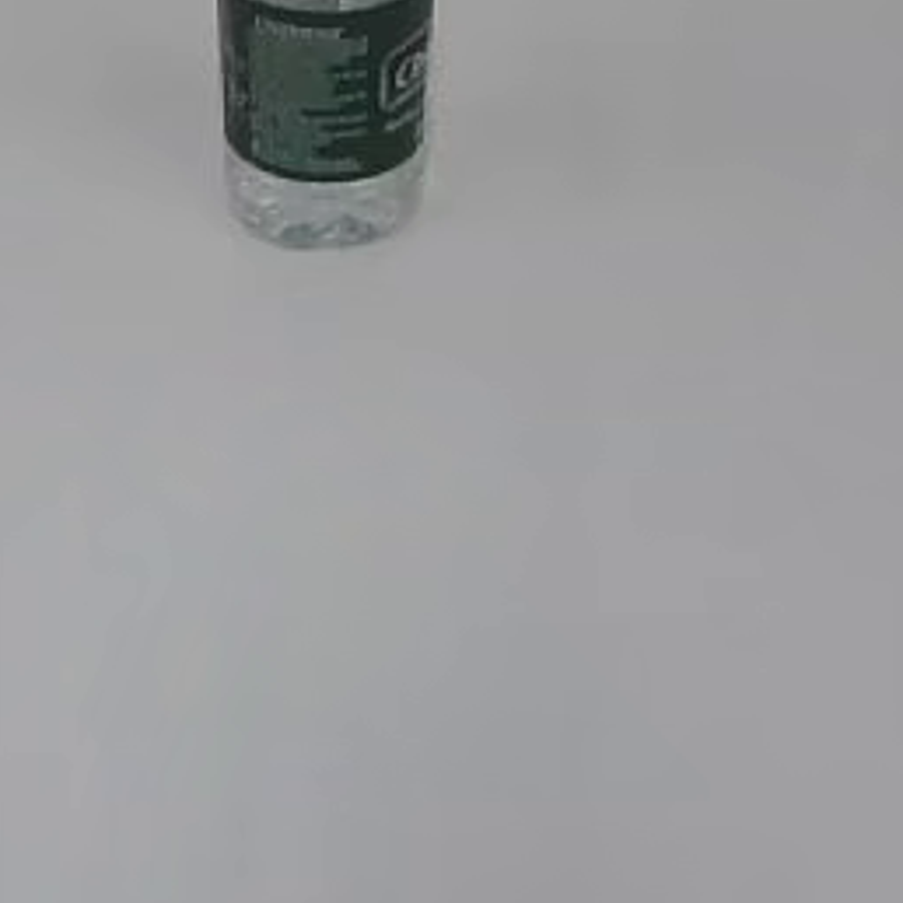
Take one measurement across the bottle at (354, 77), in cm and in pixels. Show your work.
True size ~ 5.7 cm
Edges: (222, 77), (428, 77)
Size in the image = 428 - 222 = 206 px
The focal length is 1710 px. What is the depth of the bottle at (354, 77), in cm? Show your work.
Distance = focal length * true size / size in the image = 1710 * 5.7 / 206 = 47.3 cm
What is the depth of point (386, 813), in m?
0.396
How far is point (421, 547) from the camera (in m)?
0.446
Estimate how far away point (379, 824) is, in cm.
39.4
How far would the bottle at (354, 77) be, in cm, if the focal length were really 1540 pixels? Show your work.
Distance = focal length * true size / size in the image = 1540 * 5.7 / 206 = 42.6 cm
